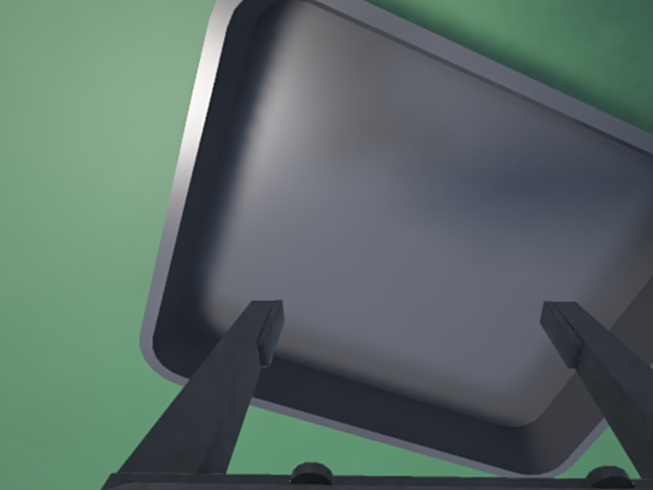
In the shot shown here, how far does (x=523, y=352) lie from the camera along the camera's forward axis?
0.203m

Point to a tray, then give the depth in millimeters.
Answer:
(425, 230), 177 millimeters

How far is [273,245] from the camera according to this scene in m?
0.188

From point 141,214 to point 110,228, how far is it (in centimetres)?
1.8

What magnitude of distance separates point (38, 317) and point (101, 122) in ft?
0.378

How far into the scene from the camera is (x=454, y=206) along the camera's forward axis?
0.171 m

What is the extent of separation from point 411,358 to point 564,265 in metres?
0.090

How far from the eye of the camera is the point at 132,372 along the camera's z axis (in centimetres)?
23.5

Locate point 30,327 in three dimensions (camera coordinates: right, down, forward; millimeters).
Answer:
(-153, 42, 226)

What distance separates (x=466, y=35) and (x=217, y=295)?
16.2 centimetres

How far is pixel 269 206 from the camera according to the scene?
179mm

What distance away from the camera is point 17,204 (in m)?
0.194

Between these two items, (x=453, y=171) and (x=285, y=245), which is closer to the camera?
(x=453, y=171)

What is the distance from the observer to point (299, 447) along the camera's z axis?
9.94 inches

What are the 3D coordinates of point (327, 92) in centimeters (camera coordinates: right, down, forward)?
(0.1, -6.1, 15.5)

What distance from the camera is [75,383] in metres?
0.242
